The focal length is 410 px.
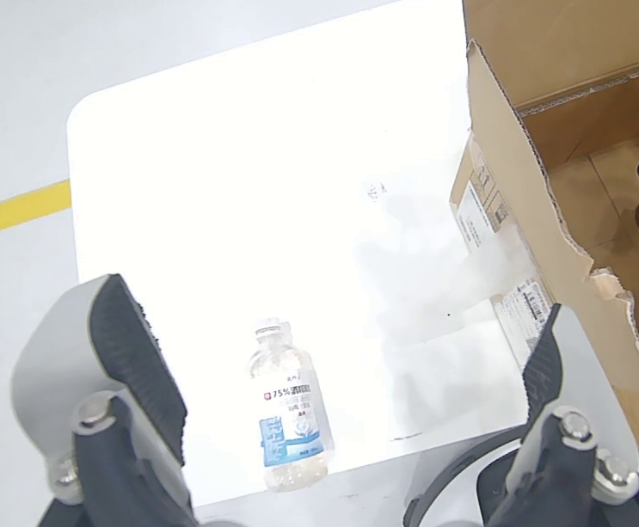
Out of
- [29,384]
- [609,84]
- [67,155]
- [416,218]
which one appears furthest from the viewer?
[67,155]

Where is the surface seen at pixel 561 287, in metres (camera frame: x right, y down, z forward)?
(0.145, 0.014, 0.235)

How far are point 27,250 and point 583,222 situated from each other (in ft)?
2.33

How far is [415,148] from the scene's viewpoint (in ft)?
1.60

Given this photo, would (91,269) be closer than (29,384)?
No

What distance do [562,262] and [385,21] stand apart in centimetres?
43.5

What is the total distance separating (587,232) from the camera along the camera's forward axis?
0.46 meters

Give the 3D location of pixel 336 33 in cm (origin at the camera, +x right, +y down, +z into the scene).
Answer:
(2.2, -29.3, 53.4)

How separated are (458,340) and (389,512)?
214 mm

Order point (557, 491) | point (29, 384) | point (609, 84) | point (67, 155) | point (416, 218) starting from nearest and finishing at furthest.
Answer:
point (557, 491)
point (29, 384)
point (609, 84)
point (416, 218)
point (67, 155)

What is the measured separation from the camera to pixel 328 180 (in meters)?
0.49

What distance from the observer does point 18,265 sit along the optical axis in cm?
55.7

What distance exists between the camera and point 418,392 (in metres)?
0.43

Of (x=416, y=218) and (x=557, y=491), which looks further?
(x=416, y=218)

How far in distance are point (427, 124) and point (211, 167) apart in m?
0.27

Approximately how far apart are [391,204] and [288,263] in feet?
0.45

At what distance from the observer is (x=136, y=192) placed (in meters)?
0.52

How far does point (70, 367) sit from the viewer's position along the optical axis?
0.09m

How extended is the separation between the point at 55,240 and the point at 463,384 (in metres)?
0.55

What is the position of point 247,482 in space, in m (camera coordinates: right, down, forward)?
(-0.079, 0.238, 0.432)

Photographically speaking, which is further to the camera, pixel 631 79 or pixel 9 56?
pixel 9 56

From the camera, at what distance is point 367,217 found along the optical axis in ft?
1.56

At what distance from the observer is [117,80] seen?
0.61 m
